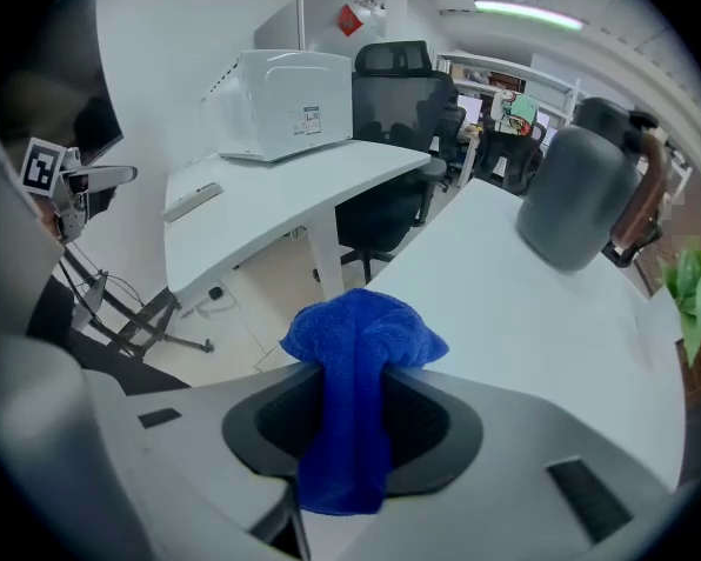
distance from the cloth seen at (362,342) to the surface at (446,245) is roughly 16.2 centimetres
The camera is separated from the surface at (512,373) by 10.2 centimetres.
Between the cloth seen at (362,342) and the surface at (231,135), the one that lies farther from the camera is the surface at (231,135).
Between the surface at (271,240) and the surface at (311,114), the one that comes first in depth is the surface at (271,240).
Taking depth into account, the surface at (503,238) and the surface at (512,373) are 18.8 centimetres apart.
